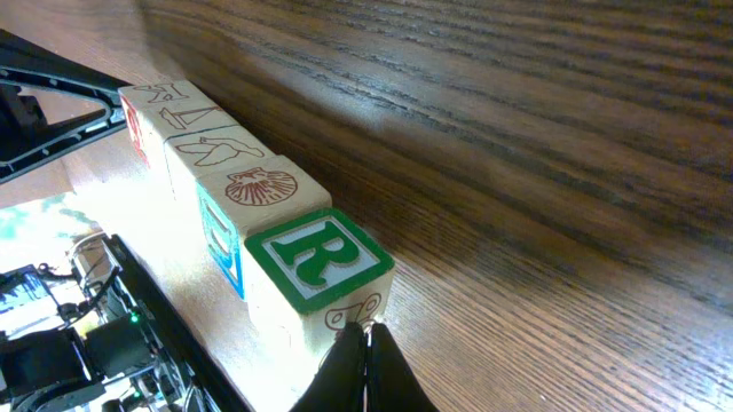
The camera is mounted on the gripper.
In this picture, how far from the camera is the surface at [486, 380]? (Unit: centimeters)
10.8
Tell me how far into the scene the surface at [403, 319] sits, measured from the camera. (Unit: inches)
4.9
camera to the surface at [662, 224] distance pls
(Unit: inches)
2.5
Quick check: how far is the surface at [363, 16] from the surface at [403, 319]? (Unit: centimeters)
9.3
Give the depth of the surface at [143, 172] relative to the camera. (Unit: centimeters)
31.1
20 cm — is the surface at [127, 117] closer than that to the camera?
Yes
